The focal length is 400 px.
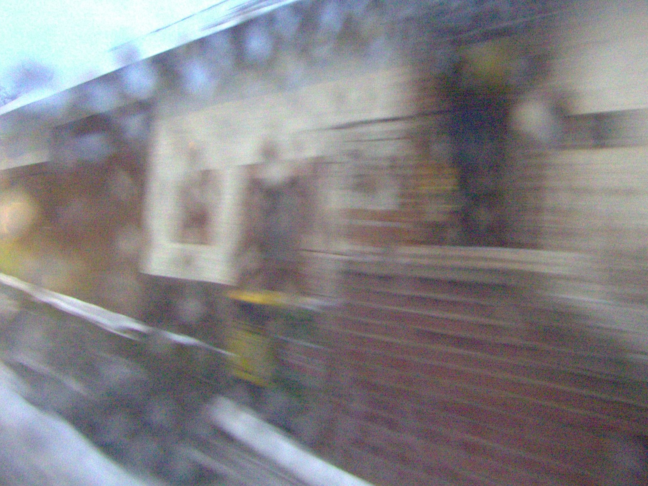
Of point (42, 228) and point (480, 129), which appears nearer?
point (480, 129)

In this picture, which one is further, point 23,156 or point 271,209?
point 23,156

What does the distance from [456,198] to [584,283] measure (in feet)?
5.10

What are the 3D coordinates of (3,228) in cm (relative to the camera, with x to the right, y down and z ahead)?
(-721, -31, 928)

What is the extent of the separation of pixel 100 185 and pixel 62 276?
1910 mm

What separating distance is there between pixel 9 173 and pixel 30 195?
125cm

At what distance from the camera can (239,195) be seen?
16.4 ft

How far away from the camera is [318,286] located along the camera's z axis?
416 centimetres

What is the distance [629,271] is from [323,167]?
280 centimetres

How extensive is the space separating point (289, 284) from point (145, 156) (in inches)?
131

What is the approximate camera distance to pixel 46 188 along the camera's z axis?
8.14 meters

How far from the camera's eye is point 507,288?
6.47 ft

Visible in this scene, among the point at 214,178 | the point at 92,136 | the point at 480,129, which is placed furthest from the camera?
the point at 92,136

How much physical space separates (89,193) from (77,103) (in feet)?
4.77

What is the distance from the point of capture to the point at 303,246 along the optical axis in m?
4.27

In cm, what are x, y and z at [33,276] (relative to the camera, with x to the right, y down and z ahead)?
(-584, 66, 825)

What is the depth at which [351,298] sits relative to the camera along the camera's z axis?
8.19 ft

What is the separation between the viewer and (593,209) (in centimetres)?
286

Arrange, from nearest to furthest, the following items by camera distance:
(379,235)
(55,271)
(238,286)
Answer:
(379,235)
(238,286)
(55,271)

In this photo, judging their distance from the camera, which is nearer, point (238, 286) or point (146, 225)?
point (238, 286)

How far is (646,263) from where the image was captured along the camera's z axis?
8.72 feet

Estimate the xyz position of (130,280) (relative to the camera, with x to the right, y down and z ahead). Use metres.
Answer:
(-2.98, 0.57, 6.29)

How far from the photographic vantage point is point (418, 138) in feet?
7.92
